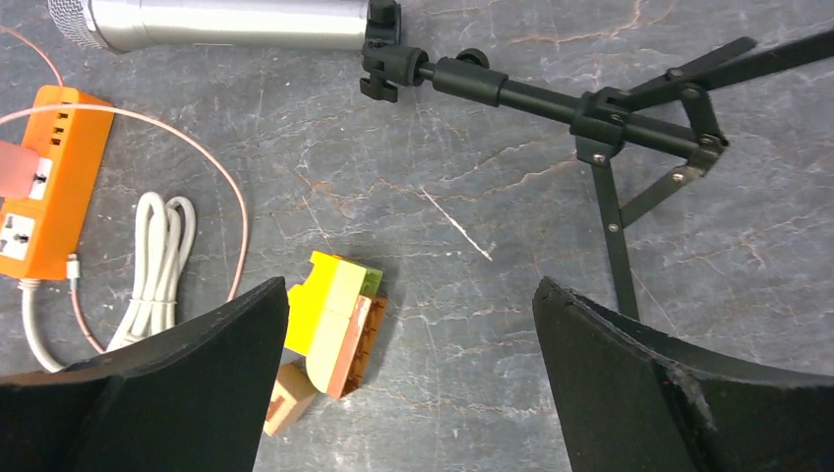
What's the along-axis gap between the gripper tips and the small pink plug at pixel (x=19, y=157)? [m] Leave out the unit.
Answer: 0.176
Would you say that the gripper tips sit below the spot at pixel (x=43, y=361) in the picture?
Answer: no
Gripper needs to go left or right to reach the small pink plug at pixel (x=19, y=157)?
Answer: left
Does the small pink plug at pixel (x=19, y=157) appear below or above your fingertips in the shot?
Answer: above
